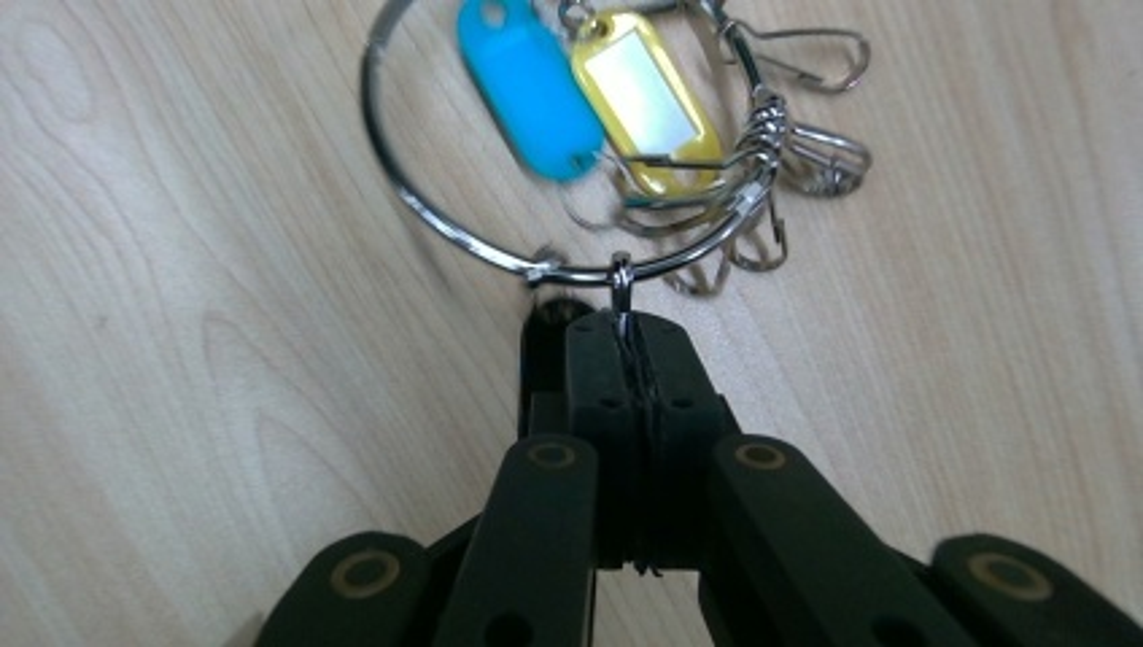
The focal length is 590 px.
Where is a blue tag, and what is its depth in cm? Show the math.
Location: (510, 47)
Edges: (489, 107), (567, 64)
Size in pixels = √((567 − 489)² + (107 − 64)²) = 89 px
True size ≈ 2.1 cm
Distance from the camera = focal length × true size ÷ size in pixels = 590 × 2.1 ÷ 89 = 13.9 cm
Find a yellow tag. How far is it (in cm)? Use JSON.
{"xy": [656, 122], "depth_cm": 14.0}
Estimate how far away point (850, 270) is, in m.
0.15
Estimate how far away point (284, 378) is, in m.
0.14
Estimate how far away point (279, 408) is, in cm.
14.6
